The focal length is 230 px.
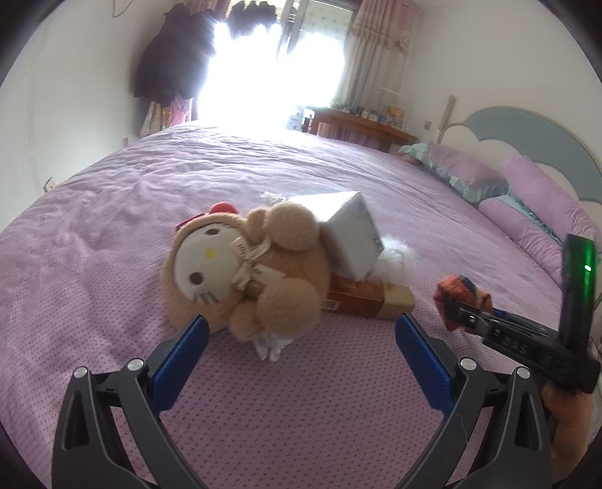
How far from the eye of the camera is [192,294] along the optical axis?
123 mm

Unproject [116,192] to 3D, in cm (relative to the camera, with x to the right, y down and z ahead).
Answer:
(-29.7, -9.5, 27.1)

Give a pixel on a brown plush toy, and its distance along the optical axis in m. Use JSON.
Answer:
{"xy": [244, 271], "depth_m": 0.126}

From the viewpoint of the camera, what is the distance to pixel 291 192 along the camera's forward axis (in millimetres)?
394

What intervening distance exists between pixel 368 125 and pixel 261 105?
1.162m

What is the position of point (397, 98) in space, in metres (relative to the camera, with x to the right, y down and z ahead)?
(1.067, -1.732, 2.033)

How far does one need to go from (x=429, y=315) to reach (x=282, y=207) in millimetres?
196

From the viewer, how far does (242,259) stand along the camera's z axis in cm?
12.8

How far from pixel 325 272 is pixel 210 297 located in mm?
70

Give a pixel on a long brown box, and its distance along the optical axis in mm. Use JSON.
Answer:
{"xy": [368, 301], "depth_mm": 188}

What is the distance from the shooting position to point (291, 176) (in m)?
0.476

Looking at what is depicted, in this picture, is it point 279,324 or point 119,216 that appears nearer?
point 279,324

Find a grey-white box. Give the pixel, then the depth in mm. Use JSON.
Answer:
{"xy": [350, 233], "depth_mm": 145}

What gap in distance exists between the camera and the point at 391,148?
2.215 m

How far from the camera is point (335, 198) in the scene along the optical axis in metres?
0.155

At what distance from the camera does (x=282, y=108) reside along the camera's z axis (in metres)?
2.023

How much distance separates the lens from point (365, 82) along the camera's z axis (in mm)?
1911

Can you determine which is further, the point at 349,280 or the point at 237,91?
the point at 237,91

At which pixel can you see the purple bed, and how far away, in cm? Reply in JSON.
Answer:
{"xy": [113, 233], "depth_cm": 20.2}

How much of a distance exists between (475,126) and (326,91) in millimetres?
1595

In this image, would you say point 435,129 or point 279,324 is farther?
point 435,129
